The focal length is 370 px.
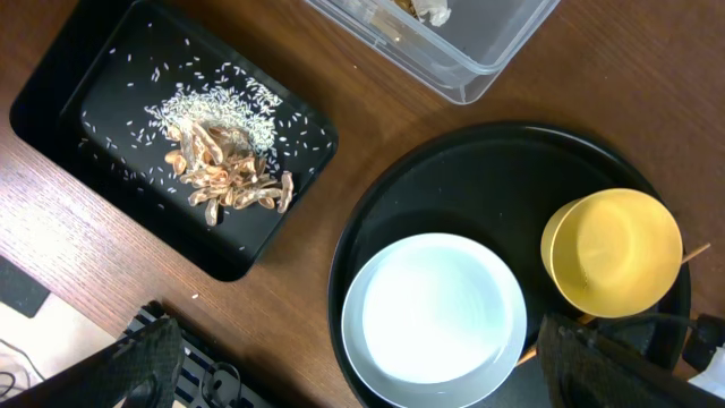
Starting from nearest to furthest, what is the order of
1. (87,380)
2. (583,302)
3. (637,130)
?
1. (87,380)
2. (583,302)
3. (637,130)

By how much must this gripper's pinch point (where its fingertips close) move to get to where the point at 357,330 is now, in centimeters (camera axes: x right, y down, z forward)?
(-0.6, 9.7, 28.9)

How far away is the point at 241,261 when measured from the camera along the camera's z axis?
38.9cm

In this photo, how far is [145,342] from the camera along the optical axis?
0.08 meters

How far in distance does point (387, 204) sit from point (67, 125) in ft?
1.13

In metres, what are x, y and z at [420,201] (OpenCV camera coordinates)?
(0.058, -0.004, 0.383)

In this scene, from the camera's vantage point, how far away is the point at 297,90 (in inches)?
14.88

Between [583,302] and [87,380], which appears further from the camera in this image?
[583,302]

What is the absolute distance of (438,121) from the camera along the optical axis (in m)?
0.38

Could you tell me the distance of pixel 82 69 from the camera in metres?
0.37

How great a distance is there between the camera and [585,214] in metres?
0.38

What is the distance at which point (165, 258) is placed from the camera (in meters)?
0.39

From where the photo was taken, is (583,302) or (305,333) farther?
(305,333)

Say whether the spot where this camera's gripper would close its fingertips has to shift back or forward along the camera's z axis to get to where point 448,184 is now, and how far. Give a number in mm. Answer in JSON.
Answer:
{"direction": "forward", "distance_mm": 286}

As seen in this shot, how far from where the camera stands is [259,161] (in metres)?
0.38

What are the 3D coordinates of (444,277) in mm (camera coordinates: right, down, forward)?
(84, 76, 386)

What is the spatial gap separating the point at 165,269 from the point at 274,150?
17.4 centimetres

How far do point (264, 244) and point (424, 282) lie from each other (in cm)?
17.2

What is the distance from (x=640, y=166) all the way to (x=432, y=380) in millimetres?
315

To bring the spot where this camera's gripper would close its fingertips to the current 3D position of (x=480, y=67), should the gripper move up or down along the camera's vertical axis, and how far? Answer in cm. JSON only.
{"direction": "up", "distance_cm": 14.0}

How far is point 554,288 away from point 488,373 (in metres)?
0.11

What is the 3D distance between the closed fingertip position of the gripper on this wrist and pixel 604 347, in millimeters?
54

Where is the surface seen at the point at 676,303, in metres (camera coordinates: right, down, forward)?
(0.319, 0.100, 0.372)

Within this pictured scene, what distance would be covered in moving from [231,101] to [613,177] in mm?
398

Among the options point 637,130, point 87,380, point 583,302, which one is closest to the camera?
point 87,380

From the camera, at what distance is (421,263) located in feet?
1.26

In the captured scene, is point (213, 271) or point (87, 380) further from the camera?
point (213, 271)
